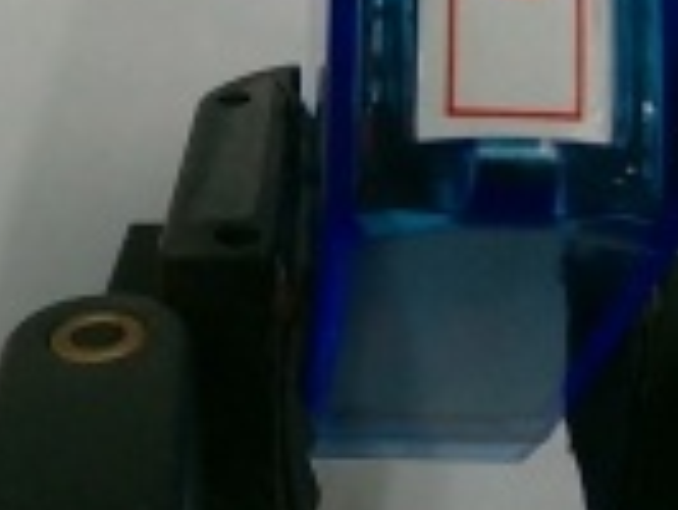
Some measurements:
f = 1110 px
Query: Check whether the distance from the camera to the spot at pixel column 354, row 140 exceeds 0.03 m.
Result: yes
